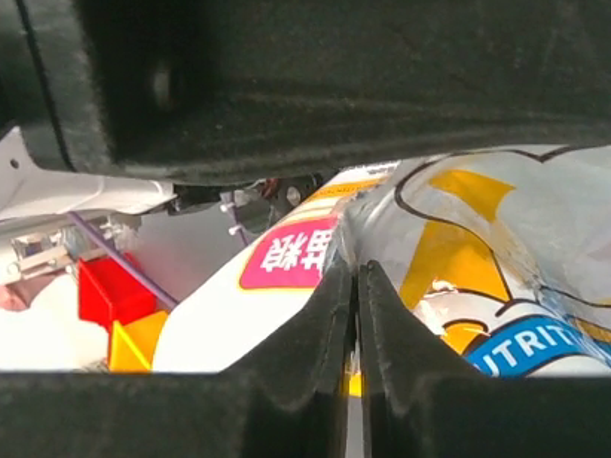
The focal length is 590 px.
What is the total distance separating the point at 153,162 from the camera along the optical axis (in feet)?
0.22

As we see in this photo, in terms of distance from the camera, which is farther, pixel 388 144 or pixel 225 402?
pixel 388 144

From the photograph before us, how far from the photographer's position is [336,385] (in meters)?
0.08

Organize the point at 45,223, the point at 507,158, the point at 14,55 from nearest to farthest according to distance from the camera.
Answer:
the point at 14,55 → the point at 507,158 → the point at 45,223

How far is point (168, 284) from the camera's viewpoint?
918 mm

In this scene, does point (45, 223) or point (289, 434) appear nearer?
point (289, 434)

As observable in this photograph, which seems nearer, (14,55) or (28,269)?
(14,55)

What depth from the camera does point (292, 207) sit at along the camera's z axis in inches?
23.96

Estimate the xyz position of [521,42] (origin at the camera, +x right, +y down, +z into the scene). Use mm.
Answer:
(26, -23, 68)

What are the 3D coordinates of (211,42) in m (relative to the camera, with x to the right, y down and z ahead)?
(-0.011, -0.022, 0.070)

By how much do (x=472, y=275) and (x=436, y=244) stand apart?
0.46 inches

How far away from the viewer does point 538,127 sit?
0.07 metres

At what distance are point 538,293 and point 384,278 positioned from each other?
1.63 inches

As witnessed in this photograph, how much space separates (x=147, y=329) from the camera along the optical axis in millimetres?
901

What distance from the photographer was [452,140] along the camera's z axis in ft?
0.24

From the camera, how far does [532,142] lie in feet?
0.25

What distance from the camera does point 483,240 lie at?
137mm

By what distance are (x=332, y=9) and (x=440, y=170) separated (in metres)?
0.07

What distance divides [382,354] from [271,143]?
37 mm

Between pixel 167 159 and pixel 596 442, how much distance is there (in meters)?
0.05

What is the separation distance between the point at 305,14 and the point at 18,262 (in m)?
0.94

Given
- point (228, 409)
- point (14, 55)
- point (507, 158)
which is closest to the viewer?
point (228, 409)

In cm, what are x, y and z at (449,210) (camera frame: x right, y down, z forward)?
(3.4, -0.4, 13.5)
